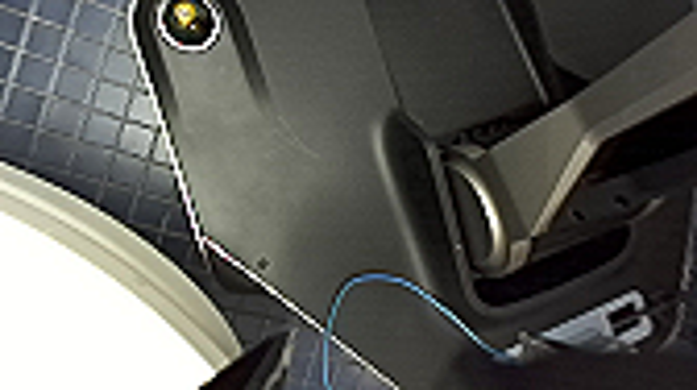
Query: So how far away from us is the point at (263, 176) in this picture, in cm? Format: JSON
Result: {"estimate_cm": 35.2}
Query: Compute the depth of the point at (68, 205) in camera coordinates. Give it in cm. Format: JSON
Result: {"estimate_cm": 22.7}
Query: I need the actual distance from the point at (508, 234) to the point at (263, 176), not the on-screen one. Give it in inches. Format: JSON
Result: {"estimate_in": 8.9}
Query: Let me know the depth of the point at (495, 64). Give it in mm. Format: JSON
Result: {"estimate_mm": 438}
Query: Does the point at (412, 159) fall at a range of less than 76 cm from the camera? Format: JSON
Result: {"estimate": true}
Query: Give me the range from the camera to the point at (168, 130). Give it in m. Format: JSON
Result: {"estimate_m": 0.336}
